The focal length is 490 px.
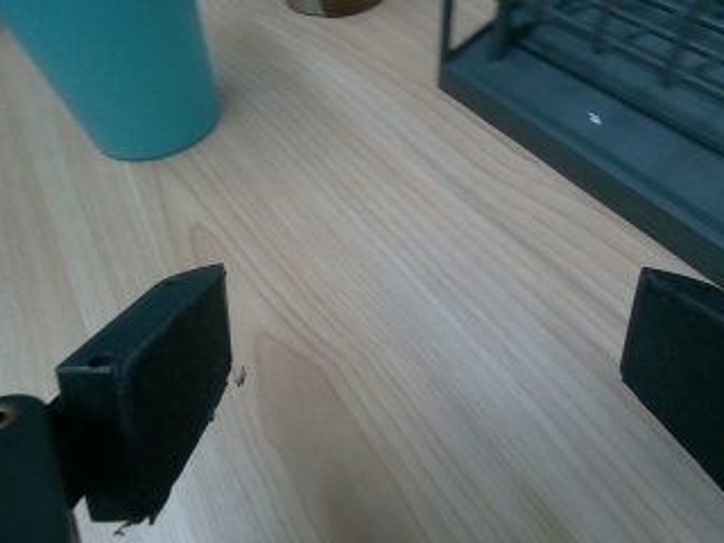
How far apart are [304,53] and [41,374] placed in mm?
201

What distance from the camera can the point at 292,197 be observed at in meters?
0.197

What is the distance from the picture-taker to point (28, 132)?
0.239 metres

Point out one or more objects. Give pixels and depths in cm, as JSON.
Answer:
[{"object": "teal cup", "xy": [111, 69], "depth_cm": 18.2}]

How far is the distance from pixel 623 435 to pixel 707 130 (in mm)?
112

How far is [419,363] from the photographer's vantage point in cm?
14.7

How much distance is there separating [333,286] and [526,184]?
0.088m

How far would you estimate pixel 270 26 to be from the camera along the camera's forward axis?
0.961ft

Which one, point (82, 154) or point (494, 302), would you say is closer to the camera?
point (494, 302)

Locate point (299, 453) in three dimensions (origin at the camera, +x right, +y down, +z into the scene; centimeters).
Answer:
(-1.7, 4.9, 13.3)

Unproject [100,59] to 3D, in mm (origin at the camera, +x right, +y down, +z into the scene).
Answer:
(-94, -76, 179)

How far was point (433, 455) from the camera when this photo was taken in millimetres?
130

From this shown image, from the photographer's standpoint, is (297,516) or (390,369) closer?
(297,516)

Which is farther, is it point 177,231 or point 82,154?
point 82,154

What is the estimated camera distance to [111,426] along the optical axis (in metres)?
0.063

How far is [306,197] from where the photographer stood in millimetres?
196

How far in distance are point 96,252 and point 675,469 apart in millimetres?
198

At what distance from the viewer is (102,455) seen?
64 mm
